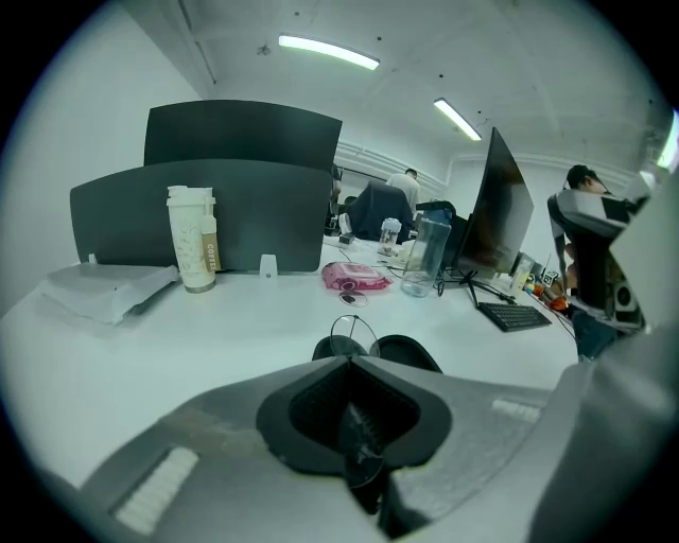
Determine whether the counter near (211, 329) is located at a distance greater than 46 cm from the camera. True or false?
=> false
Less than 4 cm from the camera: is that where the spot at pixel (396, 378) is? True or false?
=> false
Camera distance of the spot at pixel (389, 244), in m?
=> about 0.73 m
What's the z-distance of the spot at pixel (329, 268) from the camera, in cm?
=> about 40 cm
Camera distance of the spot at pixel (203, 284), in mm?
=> about 251 mm
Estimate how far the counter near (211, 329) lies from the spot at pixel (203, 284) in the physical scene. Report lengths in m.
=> about 0.11 m
